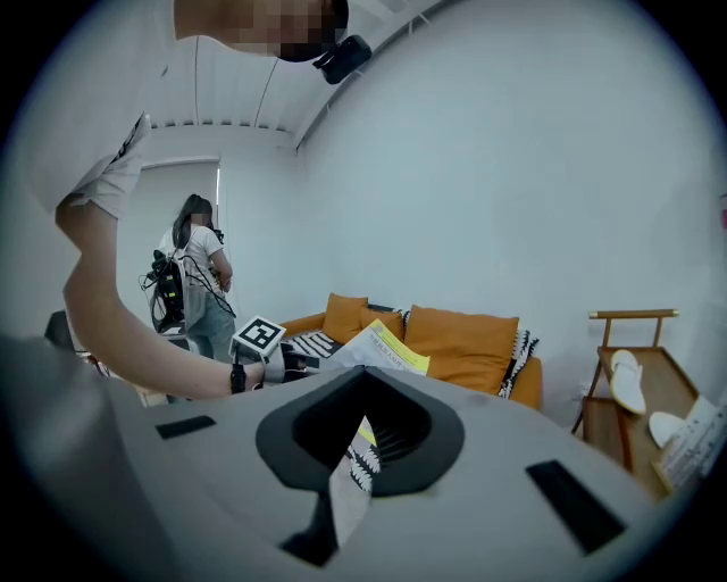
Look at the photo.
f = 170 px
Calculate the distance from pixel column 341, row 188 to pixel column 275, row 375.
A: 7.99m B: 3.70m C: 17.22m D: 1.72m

D

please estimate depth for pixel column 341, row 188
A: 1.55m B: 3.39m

A

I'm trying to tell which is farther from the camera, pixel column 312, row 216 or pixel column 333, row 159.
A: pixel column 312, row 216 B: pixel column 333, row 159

A

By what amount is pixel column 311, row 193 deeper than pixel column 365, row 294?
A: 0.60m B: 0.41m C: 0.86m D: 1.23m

A

